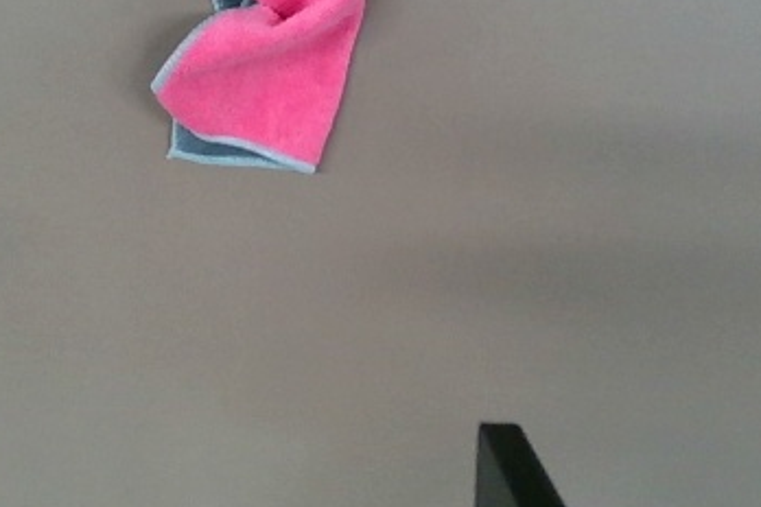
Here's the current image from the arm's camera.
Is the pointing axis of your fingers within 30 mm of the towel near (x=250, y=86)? No
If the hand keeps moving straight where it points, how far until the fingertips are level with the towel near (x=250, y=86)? About 0.378 m
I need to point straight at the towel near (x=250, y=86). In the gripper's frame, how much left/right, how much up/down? Left: 0.012 m; up: 0.045 m
